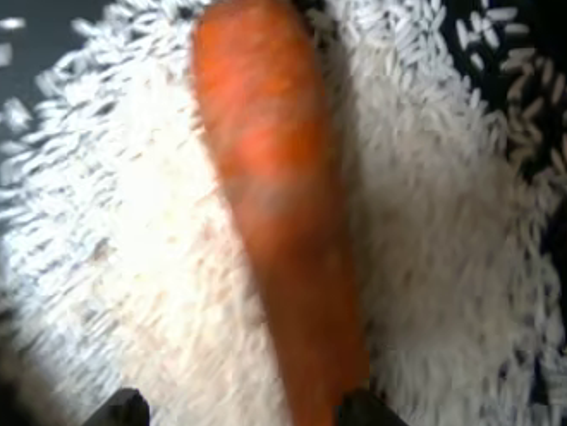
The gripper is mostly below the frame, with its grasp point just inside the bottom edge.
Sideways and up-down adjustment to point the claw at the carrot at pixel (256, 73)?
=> 5 mm to the right / 50 mm up
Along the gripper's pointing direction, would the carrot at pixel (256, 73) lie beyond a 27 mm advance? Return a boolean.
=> true
